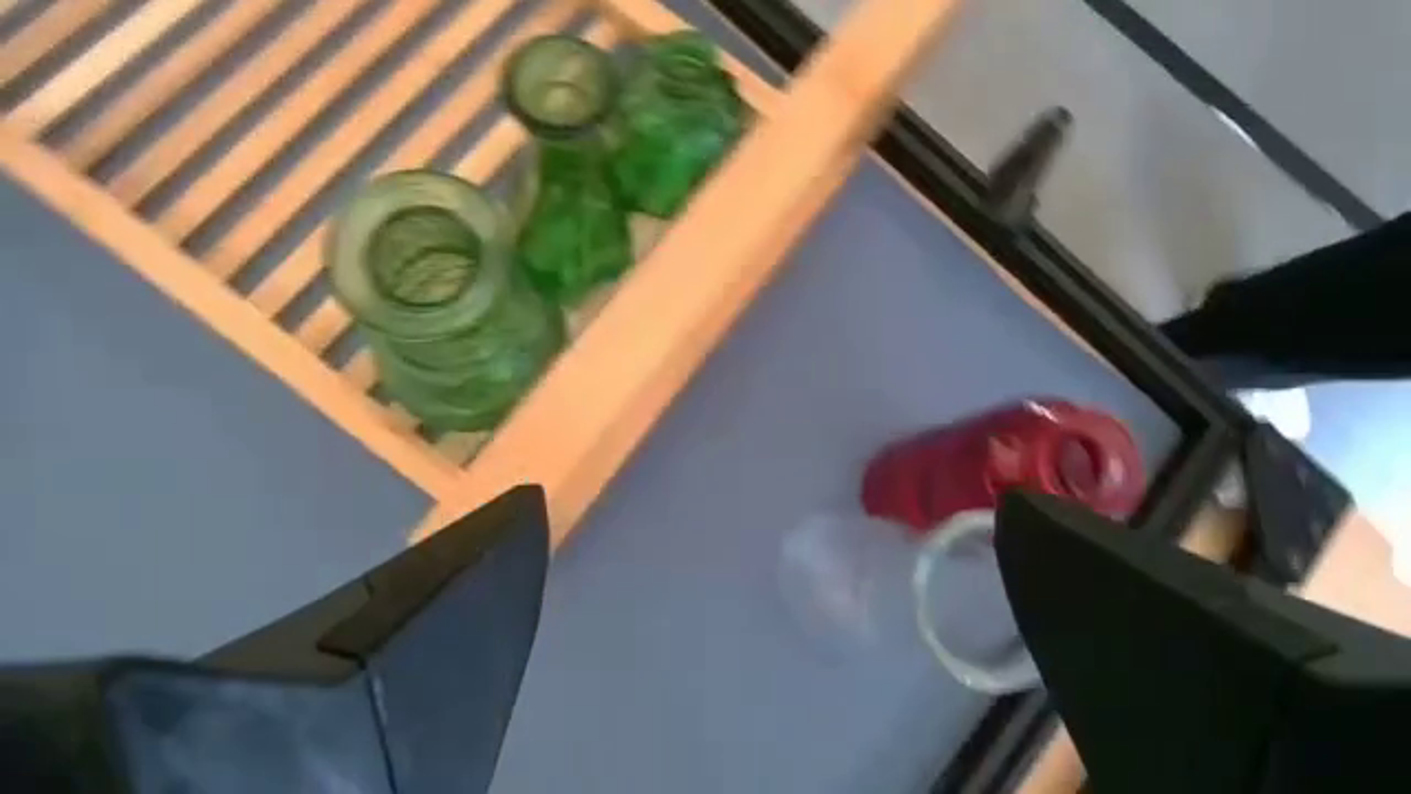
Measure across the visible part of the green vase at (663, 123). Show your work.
Physical size ≈ 6.4 cm
Opposite edges: (617, 178), (717, 61)
Size in the image = √((717 - 617)² + (178 - 61)²) = 154 px
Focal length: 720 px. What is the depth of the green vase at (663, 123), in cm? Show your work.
Depth = focal length · physical size / size in the image = 720 · 6.4 / 154 = 29.9 cm
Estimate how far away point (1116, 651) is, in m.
0.080
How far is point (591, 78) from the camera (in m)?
0.230
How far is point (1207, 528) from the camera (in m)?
0.359
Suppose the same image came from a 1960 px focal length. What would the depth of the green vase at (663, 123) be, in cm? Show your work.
Depth = focal length · physical size / size in the image = 1960 · 6.4 / 154 = 81.5 cm
